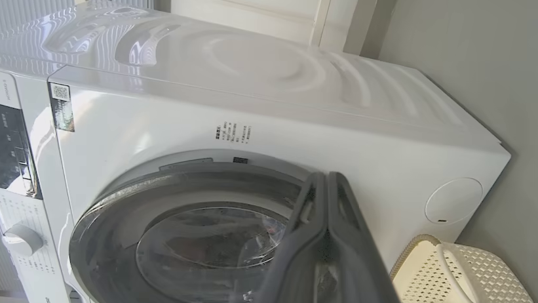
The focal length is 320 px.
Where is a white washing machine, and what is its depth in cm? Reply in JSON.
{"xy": [158, 120], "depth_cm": 40.8}
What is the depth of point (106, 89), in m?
0.386
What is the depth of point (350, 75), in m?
0.645
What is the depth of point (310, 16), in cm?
117.7
